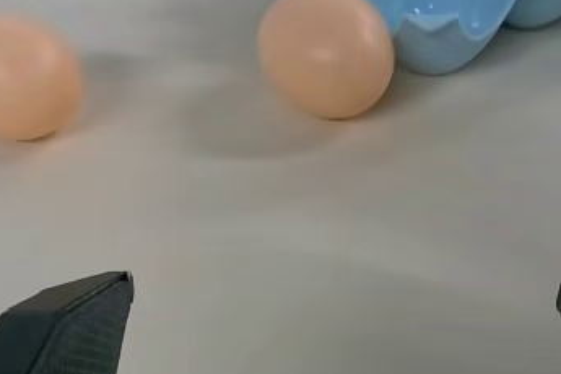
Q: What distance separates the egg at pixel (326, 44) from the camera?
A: 0.193 m
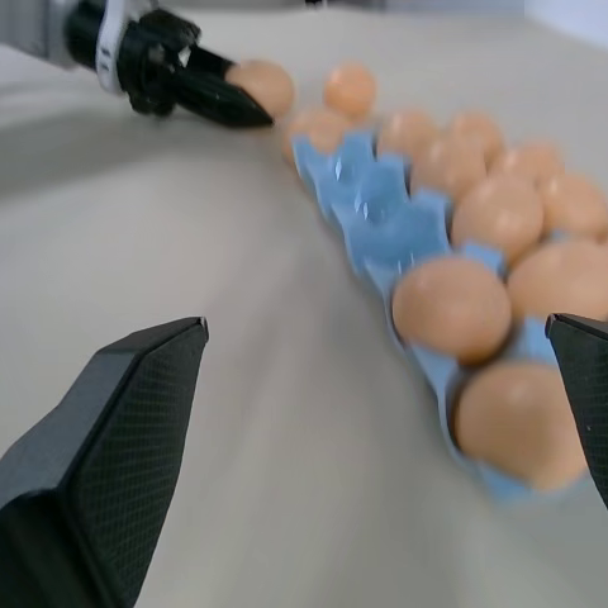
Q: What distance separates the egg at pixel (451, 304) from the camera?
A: 0.182 m
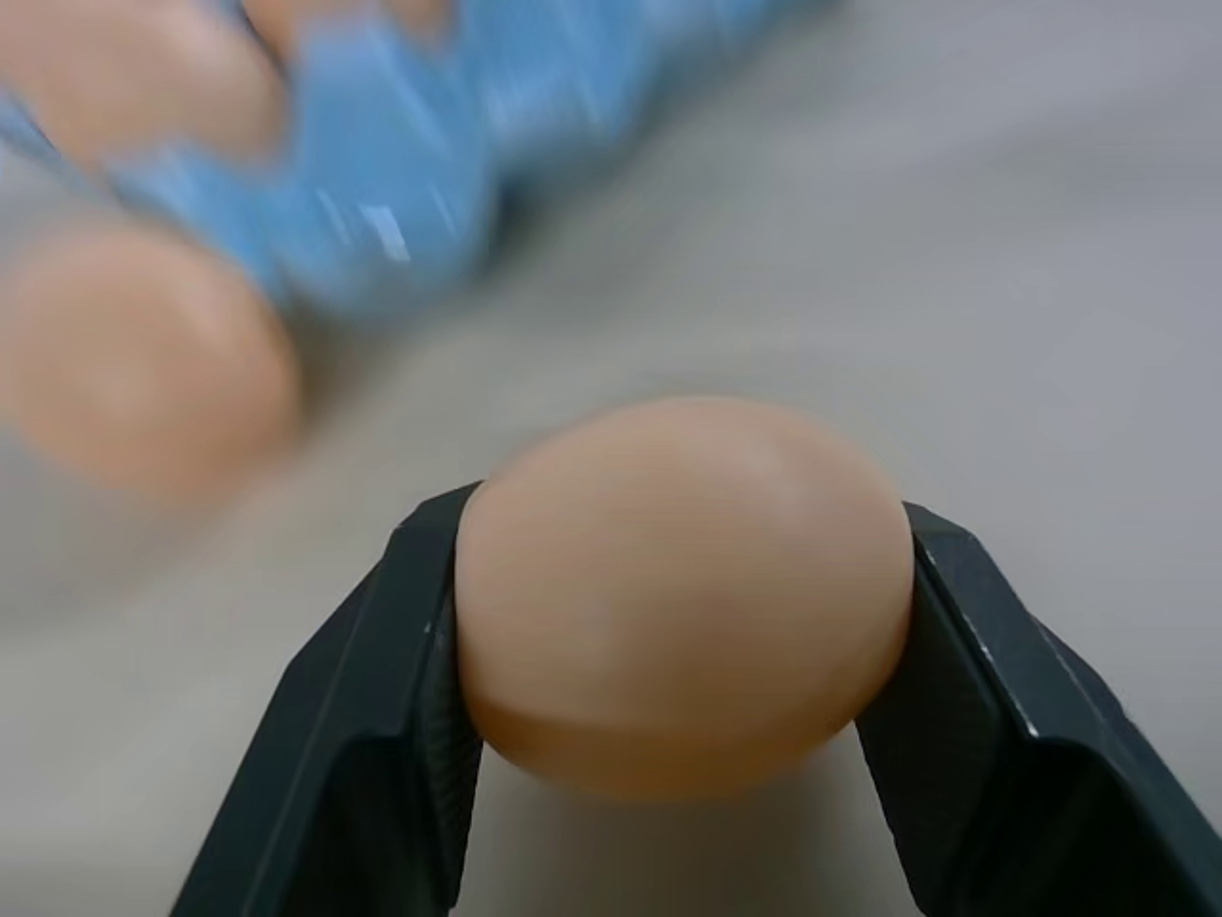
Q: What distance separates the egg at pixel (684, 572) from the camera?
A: 0.066 m
